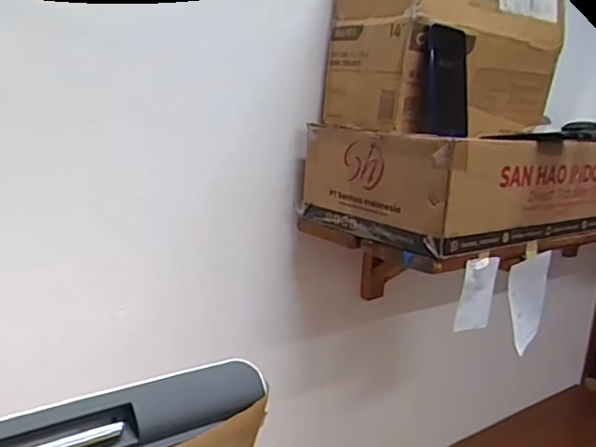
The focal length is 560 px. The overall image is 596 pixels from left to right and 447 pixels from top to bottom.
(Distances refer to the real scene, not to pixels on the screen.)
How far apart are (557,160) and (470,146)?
0.234 m

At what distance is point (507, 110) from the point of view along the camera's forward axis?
36.90 inches

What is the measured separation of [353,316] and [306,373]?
0.238 meters

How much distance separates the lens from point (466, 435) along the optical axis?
1379 mm

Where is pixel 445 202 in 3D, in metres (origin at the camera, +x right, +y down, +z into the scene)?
(0.187, -0.027, 0.714)

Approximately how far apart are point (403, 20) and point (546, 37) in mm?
288

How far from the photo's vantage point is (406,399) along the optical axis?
1392 millimetres

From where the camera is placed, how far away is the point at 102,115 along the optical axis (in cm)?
86.8

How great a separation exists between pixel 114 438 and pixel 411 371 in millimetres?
961

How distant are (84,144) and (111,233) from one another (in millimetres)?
149

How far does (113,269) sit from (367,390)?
30.65 inches

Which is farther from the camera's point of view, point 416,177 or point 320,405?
point 320,405

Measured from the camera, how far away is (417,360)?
1334 mm

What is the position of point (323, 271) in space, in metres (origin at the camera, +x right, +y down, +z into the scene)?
(0.063, 0.119, 1.394)

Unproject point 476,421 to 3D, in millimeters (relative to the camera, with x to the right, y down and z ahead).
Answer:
(432, 479, 1364)

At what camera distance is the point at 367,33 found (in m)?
0.837

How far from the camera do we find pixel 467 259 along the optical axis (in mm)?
776

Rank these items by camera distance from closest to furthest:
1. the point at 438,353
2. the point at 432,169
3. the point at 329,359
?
1. the point at 432,169
2. the point at 438,353
3. the point at 329,359

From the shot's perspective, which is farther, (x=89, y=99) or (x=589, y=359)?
(x=589, y=359)

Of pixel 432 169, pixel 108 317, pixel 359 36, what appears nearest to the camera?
pixel 432 169

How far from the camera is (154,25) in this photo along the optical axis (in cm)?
82.7

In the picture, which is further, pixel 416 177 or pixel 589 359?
pixel 589 359

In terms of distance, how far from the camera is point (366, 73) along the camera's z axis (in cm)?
84.5
